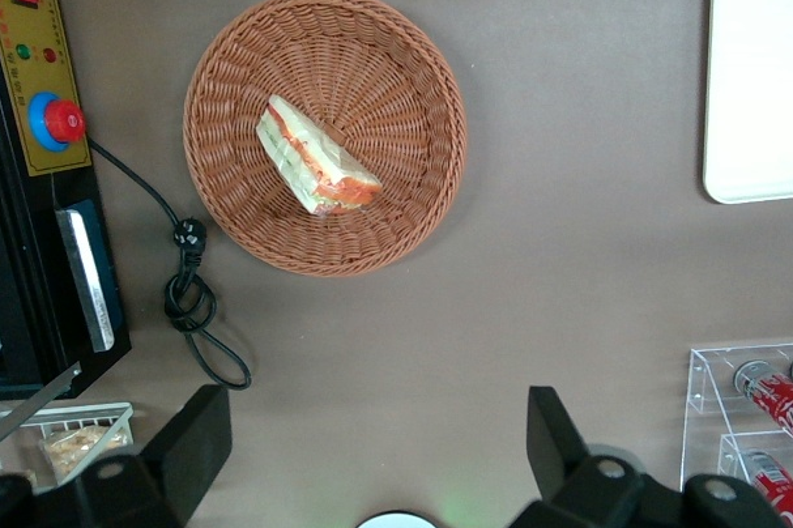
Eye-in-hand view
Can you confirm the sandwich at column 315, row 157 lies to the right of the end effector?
no
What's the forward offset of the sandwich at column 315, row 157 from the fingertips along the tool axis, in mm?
Approximately 330 millimeters.
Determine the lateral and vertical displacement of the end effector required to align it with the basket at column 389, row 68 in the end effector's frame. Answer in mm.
It's 18 millimeters left and 161 millimeters up.
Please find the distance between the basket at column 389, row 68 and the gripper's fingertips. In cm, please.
Something like 44.4 centimeters.
